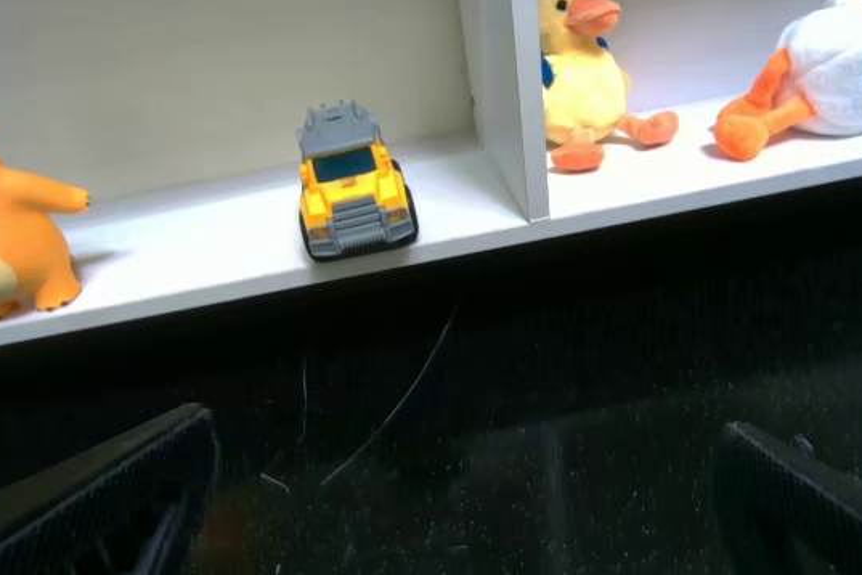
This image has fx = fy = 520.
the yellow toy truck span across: 2.1 inches
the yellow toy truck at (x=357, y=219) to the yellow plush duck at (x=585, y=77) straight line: 7.4 inches
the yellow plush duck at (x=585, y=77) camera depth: 13.4 inches
